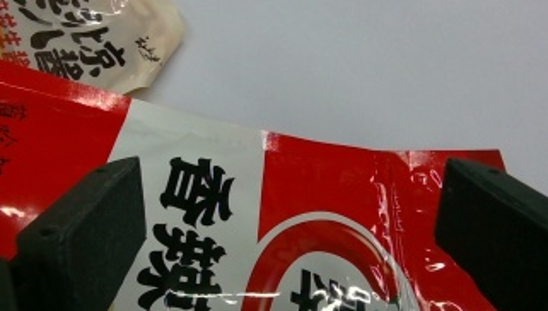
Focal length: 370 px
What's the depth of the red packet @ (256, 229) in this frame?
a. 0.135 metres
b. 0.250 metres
a. 0.135 metres

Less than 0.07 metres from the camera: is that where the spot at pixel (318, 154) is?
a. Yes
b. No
b. No

